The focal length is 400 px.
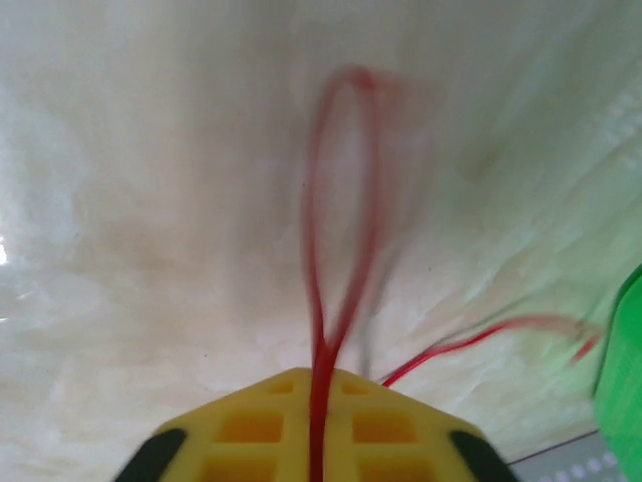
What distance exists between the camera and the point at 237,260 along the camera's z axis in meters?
0.10

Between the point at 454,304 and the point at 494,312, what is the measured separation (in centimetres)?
2.3

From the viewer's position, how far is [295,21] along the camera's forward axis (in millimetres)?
66

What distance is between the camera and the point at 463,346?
0.17 meters

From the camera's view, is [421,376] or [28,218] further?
[421,376]

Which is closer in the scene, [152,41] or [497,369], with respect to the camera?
[152,41]

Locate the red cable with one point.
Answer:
[313, 251]

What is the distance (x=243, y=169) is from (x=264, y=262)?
0.092 feet

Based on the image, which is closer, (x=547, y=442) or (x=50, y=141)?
(x=50, y=141)

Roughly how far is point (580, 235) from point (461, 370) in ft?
0.26

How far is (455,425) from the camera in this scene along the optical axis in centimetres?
6.6

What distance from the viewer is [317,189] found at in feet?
0.30

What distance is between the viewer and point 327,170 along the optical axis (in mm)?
88

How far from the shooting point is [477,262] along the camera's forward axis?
0.13 meters

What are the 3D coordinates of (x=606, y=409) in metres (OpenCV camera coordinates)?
(0.172, 0.097, 0.230)

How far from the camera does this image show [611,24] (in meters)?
0.08

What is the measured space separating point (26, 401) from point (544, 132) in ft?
0.52

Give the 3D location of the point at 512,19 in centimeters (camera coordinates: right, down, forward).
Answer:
(3.9, -4.4, 7.6)
